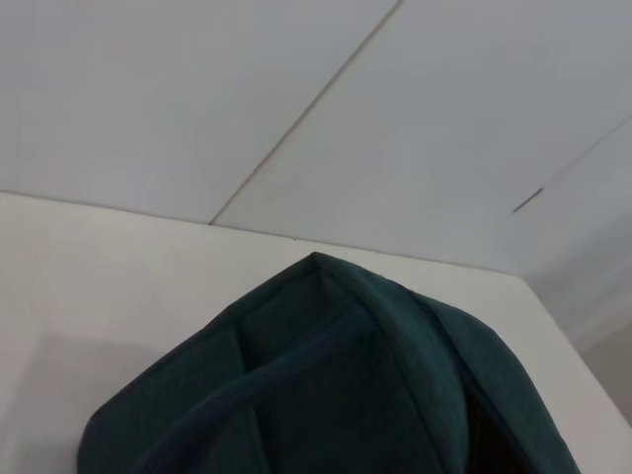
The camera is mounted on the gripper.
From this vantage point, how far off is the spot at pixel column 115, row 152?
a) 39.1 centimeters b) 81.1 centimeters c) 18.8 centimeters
a)
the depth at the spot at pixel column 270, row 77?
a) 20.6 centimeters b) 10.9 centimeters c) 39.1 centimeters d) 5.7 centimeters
c)
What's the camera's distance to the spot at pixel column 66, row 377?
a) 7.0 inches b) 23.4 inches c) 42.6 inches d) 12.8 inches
d)
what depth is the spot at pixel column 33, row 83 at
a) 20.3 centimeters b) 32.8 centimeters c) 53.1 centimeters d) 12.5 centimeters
b)
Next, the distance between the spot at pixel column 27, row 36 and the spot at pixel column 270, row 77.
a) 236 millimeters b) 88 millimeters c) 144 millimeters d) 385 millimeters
c)
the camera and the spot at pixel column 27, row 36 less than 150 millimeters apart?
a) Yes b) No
b)
